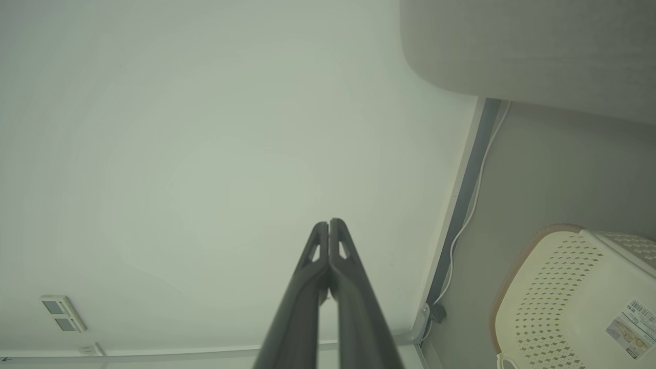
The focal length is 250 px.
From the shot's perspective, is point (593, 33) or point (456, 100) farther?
point (456, 100)

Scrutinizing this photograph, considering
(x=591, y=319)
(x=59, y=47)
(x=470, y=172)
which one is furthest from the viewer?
(x=470, y=172)

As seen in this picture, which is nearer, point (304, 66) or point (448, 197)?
point (304, 66)

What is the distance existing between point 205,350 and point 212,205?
2.123 ft

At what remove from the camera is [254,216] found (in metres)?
0.728

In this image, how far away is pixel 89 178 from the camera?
2.008 ft

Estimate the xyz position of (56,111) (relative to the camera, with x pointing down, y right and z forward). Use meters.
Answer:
(-0.208, -0.609, 0.533)

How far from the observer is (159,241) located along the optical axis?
2.370 feet

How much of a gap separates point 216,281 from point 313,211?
404 millimetres

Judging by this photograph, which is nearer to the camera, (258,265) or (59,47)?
(59,47)

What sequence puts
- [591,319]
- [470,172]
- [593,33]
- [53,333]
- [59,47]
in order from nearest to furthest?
[593,33] → [591,319] → [59,47] → [470,172] → [53,333]

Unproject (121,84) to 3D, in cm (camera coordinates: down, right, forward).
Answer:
(-26.2, -44.9, 52.9)

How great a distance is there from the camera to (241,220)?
0.727m

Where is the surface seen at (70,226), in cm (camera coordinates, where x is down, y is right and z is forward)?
(6.0, -70.7, 66.4)

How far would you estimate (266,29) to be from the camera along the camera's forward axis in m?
0.524

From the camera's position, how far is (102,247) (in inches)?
27.84

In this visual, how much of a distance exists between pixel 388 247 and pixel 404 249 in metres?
0.058

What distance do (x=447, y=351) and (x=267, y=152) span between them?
95.5cm

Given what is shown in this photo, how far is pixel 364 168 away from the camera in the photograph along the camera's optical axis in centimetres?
70.2

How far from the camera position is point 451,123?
67.3cm

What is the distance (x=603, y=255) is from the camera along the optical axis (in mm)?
394

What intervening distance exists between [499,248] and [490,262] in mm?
54

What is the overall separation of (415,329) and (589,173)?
0.807 metres
